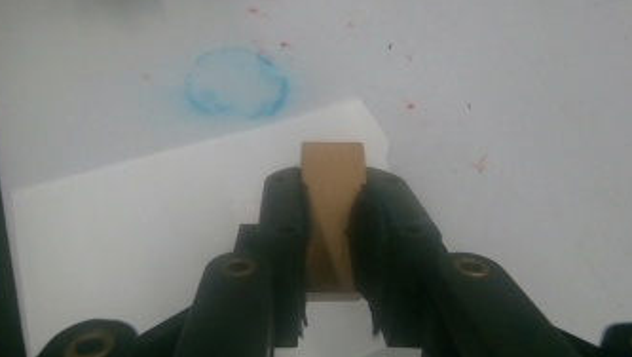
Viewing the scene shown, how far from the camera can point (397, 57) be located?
0.730 feet

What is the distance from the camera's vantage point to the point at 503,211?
7.27 inches

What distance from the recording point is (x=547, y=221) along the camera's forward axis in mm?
186

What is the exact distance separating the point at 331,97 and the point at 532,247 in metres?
0.111

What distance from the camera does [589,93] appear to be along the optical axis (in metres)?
0.232

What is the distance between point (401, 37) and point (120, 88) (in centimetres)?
14.8

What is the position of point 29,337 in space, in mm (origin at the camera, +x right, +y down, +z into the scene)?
(-95, 53, 130)

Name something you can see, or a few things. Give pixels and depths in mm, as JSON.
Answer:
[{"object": "wooden block", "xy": [333, 213], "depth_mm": 96}]

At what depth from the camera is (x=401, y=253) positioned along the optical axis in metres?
0.076

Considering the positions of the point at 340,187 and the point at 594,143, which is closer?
the point at 340,187

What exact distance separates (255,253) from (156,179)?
10.7 centimetres

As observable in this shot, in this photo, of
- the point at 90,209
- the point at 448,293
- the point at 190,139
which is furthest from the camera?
the point at 190,139

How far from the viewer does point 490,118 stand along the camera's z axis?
211 mm

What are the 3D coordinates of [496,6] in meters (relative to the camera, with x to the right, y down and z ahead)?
(0.109, -0.104, 0.258)

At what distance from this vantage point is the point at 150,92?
0.187 metres

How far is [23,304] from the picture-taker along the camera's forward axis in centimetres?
13.5

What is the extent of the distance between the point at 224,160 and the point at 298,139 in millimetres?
34
